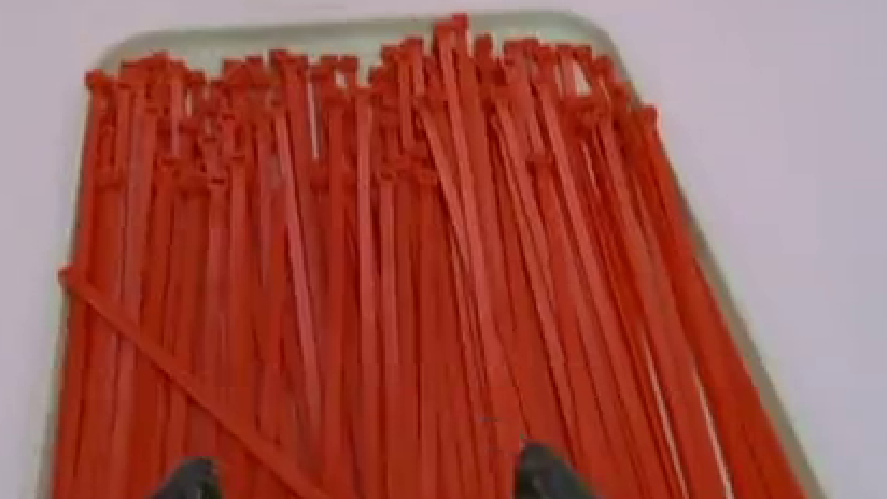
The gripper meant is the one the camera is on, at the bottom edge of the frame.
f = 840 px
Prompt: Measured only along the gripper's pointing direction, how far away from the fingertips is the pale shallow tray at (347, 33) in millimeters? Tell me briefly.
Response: Estimated 358 mm.

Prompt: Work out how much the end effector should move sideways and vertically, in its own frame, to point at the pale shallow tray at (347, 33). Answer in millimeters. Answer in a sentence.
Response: The gripper should go 10 mm left and 47 mm down.

